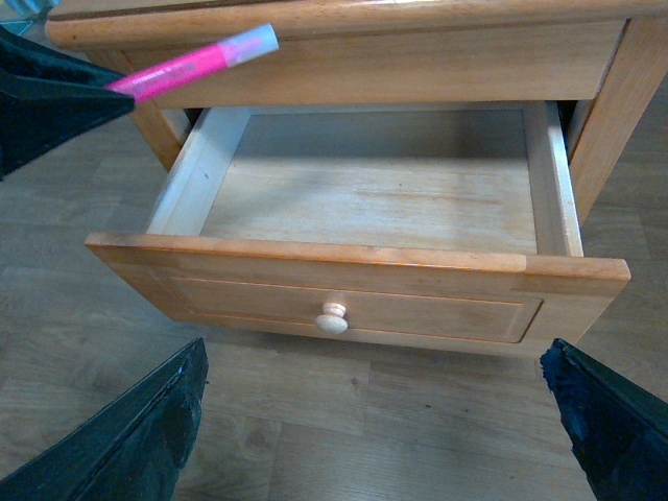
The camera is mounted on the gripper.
How far must the end effector move forward until its tips are level with the marker?
1) 0.161m
2) 0.738m
3) 0.345m
Answer: 1)
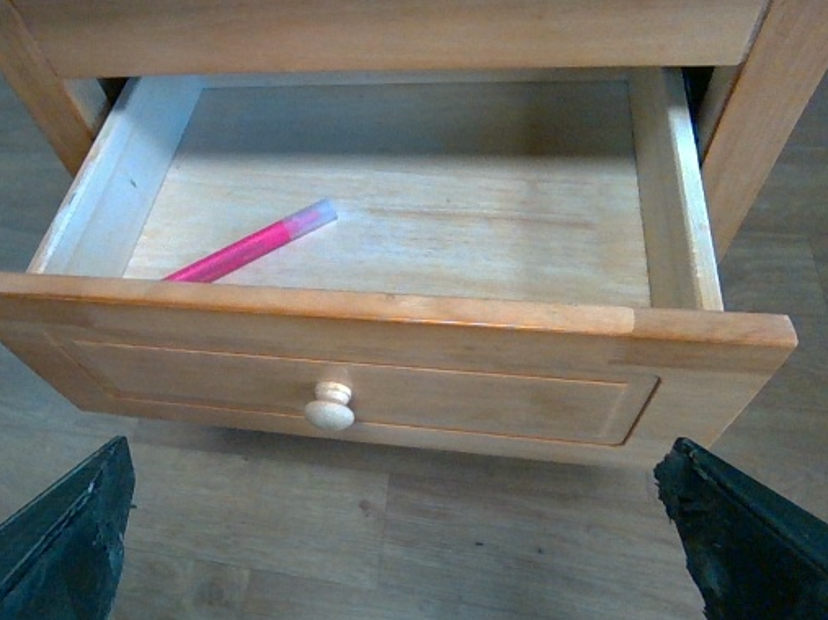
How far must the end effector move forward until its tips are level with the pulled-out drawer located at (365, 364)?
1) 0.169m
2) 0.100m
Answer: 1)
